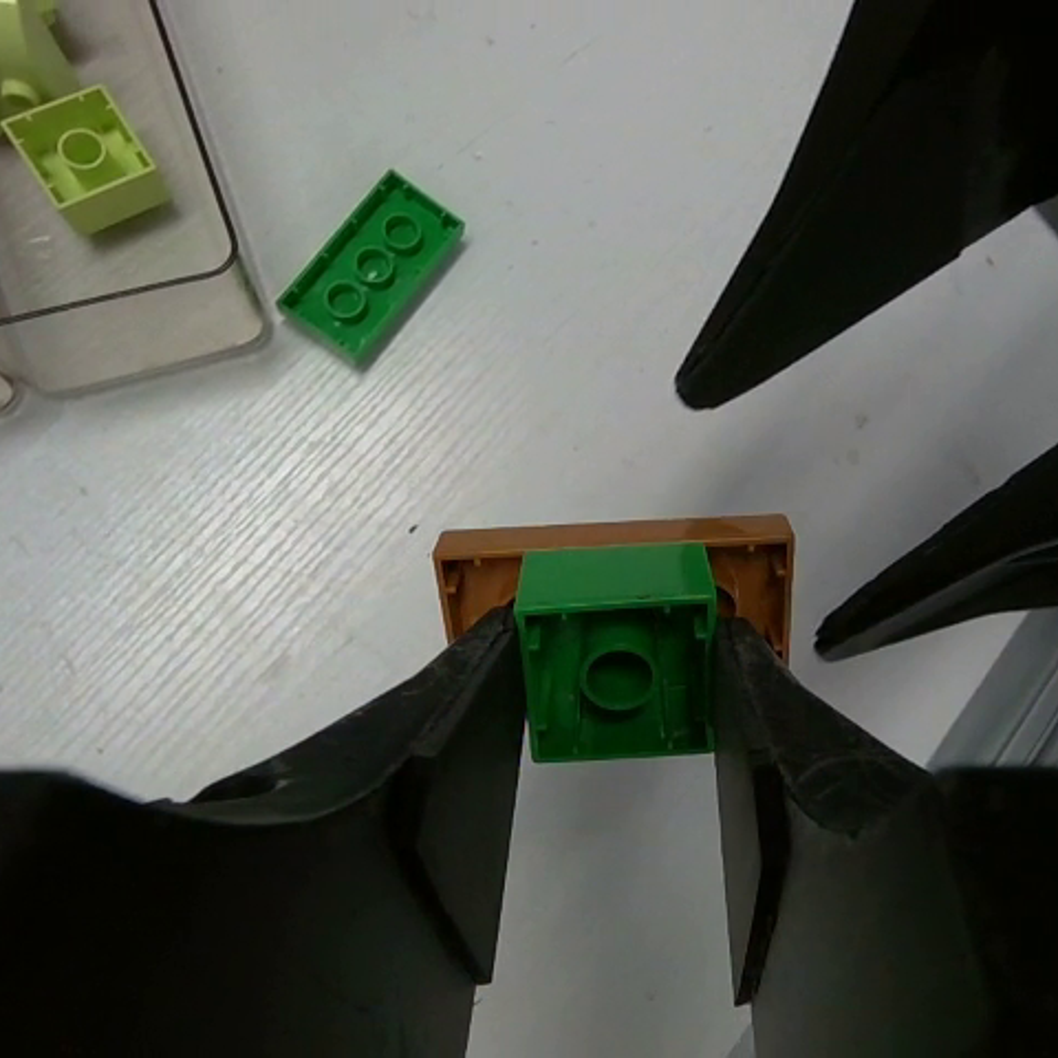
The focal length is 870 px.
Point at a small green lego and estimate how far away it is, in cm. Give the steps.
Position in the image: (616, 622)
Edge pixels: (612, 546), (622, 756)
Size in pixels = √((622 - 612)² + (756 - 546)²) = 210 px
Actual size ≈ 3.6 cm
Distance = focal length · actual size / size in pixels = 870 · 3.6 / 210 = 14.9 cm
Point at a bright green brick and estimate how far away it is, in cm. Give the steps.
Position in the image: (98, 175)
Edge pixels: (45, 188), (133, 130)
Size in pixels = √((133 - 45)² + (188 - 130)²) = 105 px
Actual size ≈ 3.2 cm
Distance = focal length · actual size / size in pixels = 870 · 3.2 / 105 = 26.5 cm
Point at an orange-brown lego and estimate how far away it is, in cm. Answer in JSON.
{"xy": [748, 549], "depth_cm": 15.4}
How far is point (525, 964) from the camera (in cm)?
29.2
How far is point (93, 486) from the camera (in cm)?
27.6
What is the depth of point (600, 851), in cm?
30.3
